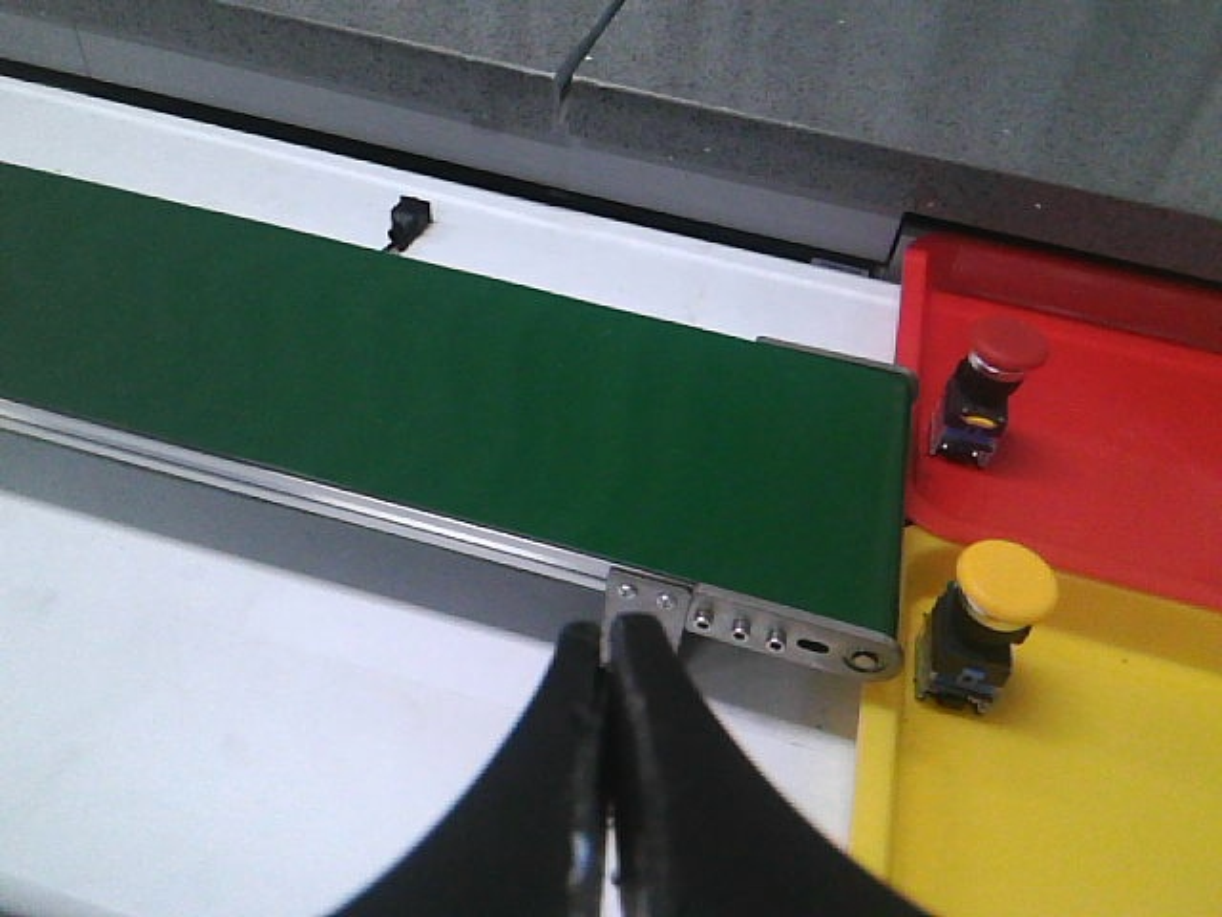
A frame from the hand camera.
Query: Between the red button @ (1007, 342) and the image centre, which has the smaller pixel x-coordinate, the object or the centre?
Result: the centre
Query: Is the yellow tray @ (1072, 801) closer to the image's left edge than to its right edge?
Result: no
